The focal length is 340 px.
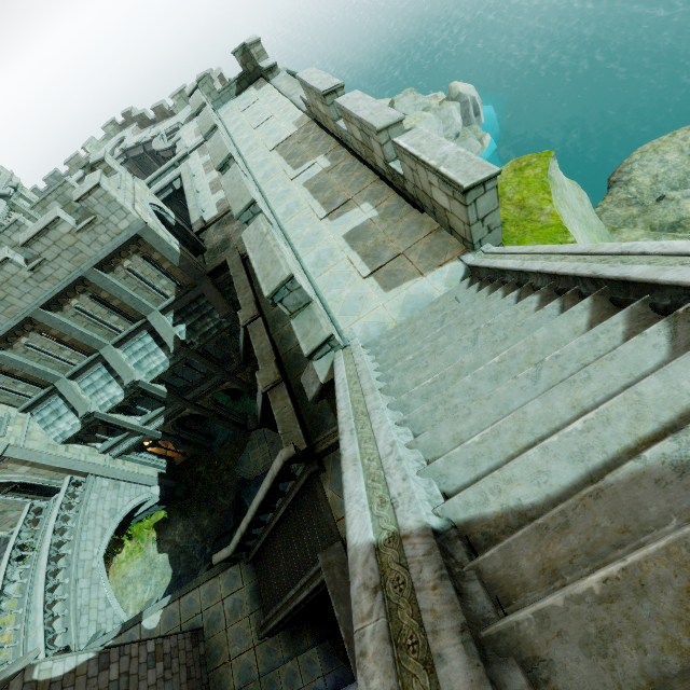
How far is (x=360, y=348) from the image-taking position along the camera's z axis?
549 cm

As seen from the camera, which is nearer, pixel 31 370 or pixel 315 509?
pixel 315 509

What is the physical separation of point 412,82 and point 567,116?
34779 millimetres

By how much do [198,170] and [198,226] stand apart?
9589 mm

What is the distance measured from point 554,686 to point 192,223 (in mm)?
24695

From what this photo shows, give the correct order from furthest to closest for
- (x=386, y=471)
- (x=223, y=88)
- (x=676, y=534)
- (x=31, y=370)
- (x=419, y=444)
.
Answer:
(x=31, y=370), (x=223, y=88), (x=419, y=444), (x=386, y=471), (x=676, y=534)

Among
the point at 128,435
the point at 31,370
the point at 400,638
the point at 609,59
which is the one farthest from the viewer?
the point at 609,59

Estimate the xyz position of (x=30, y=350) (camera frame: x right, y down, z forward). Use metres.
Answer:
(-15.47, 0.29, 16.98)

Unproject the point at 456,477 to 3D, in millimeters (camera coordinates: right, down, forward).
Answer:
(780, 923, 2410)

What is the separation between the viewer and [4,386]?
698 inches

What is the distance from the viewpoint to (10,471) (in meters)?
18.2

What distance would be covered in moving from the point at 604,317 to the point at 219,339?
921 inches

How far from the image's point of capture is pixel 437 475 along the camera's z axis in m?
2.47

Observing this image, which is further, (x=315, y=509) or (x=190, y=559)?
(x=190, y=559)

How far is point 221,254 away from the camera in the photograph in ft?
58.6

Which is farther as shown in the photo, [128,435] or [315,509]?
[128,435]

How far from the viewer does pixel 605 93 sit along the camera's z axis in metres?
42.5

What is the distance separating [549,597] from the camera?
143 centimetres

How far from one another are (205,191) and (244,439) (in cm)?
1822

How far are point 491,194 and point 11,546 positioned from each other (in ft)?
88.3

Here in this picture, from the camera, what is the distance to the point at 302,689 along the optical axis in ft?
37.3

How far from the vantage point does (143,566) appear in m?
23.4

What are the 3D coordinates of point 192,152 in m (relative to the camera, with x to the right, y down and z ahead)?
(-13.47, -16.99, 30.45)
